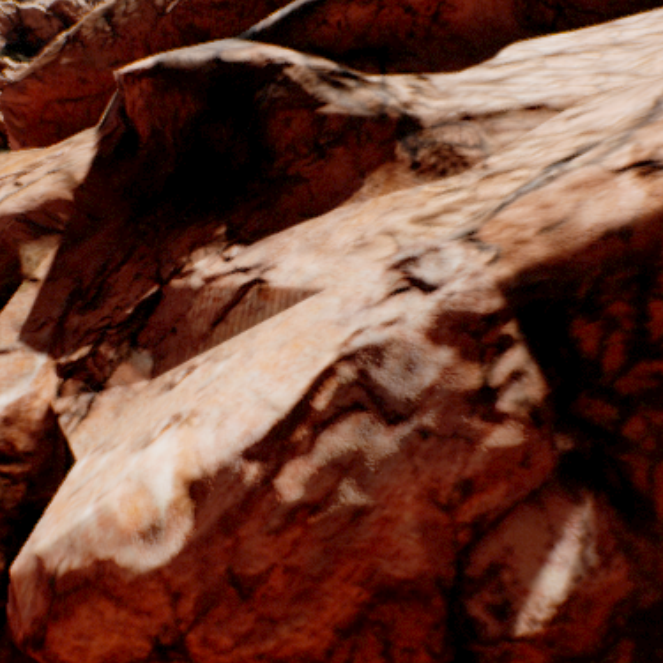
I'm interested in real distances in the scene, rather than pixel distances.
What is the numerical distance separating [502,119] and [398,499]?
783 centimetres

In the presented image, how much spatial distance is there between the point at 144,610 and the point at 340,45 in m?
13.7

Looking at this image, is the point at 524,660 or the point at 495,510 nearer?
the point at 524,660

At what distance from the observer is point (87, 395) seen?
409 inches

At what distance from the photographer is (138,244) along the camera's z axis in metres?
12.9

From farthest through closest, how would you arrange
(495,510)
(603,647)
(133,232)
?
(133,232), (495,510), (603,647)

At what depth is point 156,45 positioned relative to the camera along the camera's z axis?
63.0 ft

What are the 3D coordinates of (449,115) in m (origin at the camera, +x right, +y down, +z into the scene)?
(2.30, -4.31, 11.17)

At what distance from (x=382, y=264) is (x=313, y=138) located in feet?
15.6

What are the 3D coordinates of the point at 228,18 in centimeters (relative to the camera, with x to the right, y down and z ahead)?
(-350, -1072, 1799)

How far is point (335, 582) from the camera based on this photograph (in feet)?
19.8

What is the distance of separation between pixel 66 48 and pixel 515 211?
67.2 feet

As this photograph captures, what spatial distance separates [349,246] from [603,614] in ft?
19.5

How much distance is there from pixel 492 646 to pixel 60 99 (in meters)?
22.7

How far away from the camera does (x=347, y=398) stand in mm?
6429

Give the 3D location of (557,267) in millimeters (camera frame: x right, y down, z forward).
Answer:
(2522, -768, 6767)

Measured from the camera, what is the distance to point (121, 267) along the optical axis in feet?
41.0

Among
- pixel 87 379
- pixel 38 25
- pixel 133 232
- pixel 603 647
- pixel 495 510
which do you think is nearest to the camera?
pixel 603 647

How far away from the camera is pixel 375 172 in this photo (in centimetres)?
1109

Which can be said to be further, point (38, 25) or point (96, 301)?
point (38, 25)

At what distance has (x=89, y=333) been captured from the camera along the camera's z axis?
1128cm

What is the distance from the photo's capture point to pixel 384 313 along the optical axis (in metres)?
7.43

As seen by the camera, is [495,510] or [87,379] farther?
[87,379]
